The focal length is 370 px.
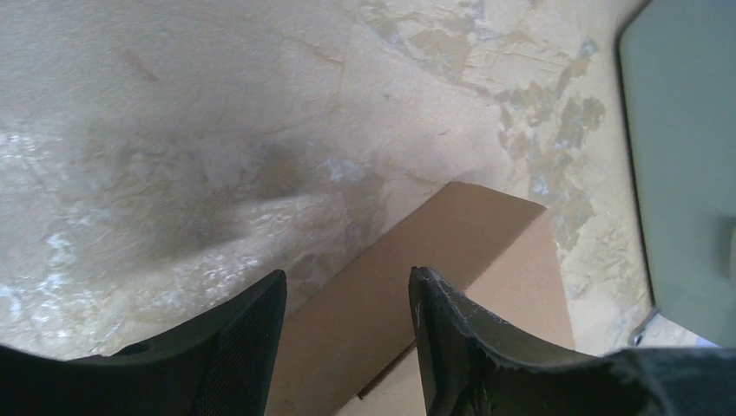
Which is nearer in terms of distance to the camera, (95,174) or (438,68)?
(95,174)

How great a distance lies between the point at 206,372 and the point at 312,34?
13.7 cm

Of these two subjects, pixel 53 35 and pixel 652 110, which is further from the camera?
pixel 652 110

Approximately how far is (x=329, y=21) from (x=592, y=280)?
0.35 m

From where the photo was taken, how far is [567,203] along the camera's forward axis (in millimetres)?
302

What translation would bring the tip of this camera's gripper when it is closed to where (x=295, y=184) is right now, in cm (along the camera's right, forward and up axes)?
(-2.8, 2.2, 3.7)

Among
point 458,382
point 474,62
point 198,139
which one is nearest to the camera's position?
point 458,382

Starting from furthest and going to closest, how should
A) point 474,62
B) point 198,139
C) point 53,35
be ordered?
point 474,62, point 198,139, point 53,35

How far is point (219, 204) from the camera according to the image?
0.507ft

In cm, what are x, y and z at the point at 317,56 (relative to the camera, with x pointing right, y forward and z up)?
(-2.4, 16.0, 6.7)

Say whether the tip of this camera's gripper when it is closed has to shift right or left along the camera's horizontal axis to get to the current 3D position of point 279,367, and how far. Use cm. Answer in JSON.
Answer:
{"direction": "left", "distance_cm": 3.3}

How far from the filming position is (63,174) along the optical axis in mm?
125

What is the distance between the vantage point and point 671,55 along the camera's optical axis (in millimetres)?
246

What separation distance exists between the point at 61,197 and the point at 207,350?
0.321 feet

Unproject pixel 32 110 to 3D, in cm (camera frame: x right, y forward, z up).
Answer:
(-10.8, 11.6, 3.2)

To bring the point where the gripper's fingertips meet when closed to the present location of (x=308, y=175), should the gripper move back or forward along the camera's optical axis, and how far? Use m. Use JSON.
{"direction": "forward", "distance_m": 0.025}

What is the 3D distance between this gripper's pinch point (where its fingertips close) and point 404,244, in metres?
0.05

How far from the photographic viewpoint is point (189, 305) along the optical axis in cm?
15.9

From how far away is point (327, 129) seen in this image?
17.2cm

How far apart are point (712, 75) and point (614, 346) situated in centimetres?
33.8

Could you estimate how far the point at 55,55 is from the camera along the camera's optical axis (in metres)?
0.12

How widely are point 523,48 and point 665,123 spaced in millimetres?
146

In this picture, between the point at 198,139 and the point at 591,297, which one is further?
the point at 591,297

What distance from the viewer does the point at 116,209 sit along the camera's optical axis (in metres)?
0.14

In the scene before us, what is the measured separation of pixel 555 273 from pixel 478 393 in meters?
0.14

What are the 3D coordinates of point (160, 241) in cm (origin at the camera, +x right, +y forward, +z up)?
(-8.4, 14.6, -1.2)

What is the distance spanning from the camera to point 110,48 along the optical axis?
0.12 metres
